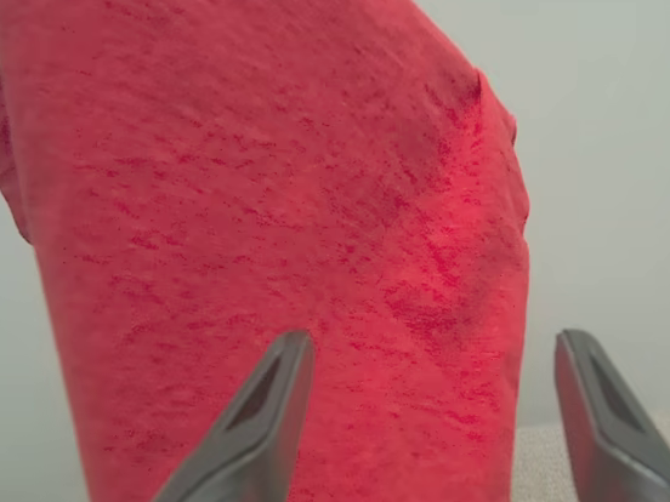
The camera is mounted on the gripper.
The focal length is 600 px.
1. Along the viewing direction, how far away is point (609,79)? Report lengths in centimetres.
53.2 centimeters
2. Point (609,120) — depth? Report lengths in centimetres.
53.7 centimeters
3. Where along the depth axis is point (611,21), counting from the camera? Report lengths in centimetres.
52.4 centimeters
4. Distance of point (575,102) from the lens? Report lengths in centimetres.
53.7 centimeters
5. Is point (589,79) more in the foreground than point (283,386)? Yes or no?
No
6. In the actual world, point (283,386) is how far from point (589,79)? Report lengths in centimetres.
53.1 centimeters
